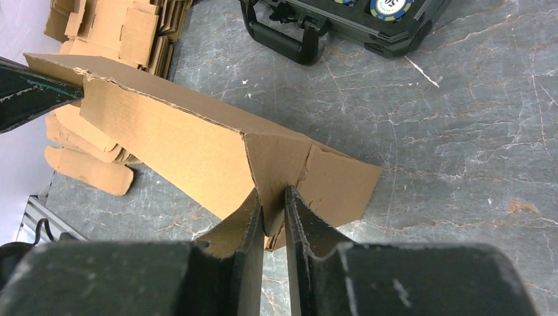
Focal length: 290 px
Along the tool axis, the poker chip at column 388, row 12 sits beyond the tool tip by 20.6 cm.
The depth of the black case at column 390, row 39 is 27.0 cm.
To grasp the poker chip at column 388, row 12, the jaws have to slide right.
